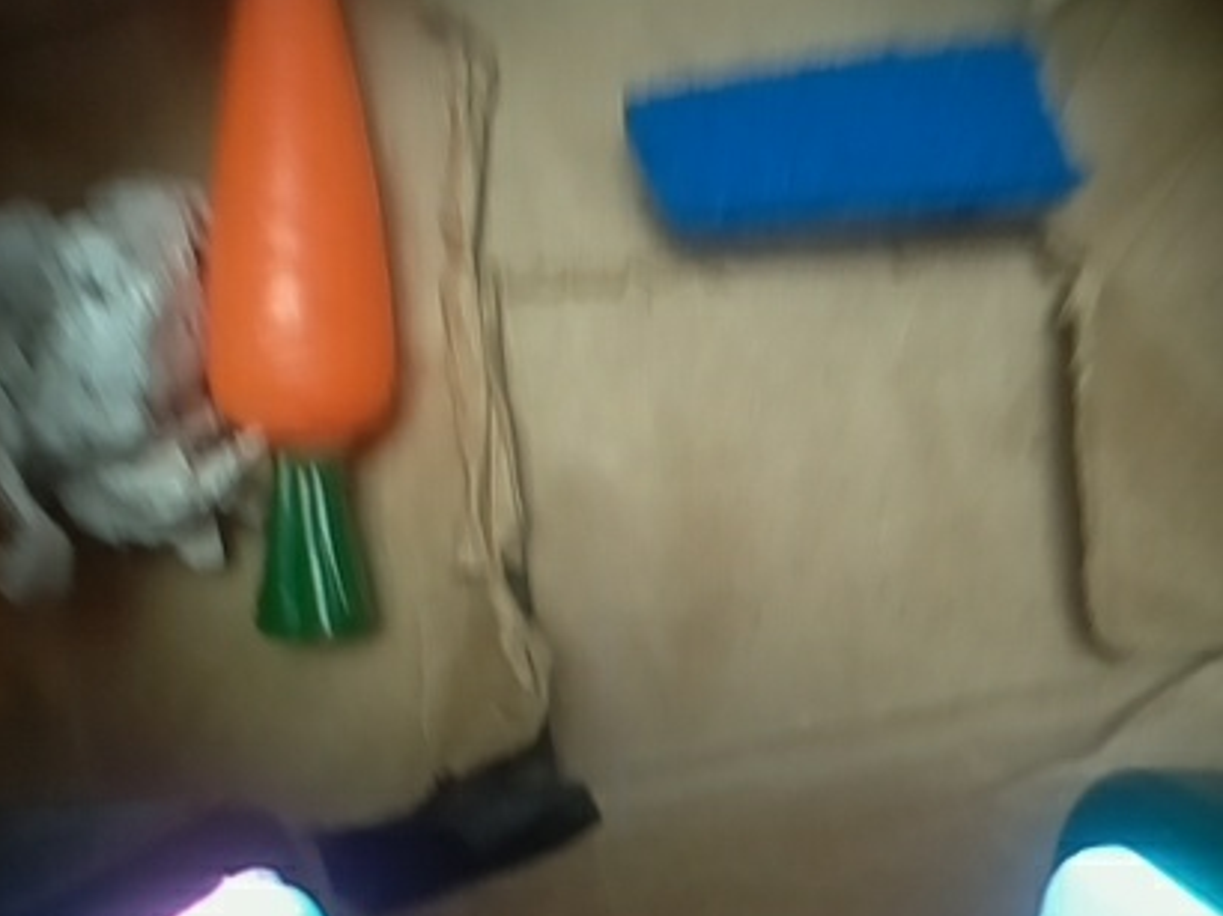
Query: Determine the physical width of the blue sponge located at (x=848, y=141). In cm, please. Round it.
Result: The blue sponge located at (x=848, y=141): about 3 centimetres.
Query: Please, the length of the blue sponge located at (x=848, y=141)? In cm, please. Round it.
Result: Roughly 7 centimetres at its longest.
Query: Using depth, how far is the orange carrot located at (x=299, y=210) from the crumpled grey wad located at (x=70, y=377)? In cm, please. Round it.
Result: About 4 centimetres apart.
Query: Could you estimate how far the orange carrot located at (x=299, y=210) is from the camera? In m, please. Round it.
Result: Around 0.15 metres.
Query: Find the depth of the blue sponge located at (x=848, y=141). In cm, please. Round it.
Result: About 16 centimetres.
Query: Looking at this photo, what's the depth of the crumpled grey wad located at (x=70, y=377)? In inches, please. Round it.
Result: Somewhere near 5 inches.
